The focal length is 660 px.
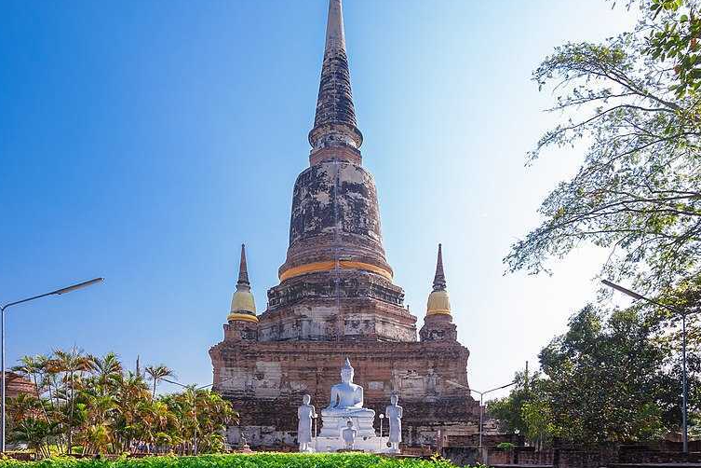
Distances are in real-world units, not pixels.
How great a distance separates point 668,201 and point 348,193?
3232 cm

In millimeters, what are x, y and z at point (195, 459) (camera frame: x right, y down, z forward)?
(-3409, 4944, 14779)

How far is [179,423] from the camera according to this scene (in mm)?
30202

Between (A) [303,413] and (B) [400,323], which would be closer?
(A) [303,413]

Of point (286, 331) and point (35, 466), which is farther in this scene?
point (286, 331)

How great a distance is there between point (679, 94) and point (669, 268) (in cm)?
721

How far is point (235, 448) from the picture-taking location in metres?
35.5

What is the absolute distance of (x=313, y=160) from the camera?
4846cm

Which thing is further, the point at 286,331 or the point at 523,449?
the point at 286,331

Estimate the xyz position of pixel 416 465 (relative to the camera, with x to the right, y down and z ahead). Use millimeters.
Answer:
(1111, 3889, 11334)

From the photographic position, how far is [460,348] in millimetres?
39028

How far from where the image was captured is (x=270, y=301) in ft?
149

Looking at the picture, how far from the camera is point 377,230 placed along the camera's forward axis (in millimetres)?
46542

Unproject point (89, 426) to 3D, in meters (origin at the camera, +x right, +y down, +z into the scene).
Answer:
(-10.42, 7.67, 26.72)

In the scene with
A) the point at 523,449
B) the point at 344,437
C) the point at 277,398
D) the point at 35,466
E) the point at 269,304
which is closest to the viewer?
the point at 35,466

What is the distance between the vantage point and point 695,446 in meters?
23.6

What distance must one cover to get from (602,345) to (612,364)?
1170 millimetres

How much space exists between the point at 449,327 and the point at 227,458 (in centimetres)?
2852

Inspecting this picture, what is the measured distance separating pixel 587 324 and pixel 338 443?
13.5 metres

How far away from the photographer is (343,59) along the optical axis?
51.4m

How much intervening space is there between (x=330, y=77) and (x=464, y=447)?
37.2 meters

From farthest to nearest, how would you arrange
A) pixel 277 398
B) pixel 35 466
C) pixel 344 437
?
pixel 277 398
pixel 344 437
pixel 35 466

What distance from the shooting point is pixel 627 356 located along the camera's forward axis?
2936cm
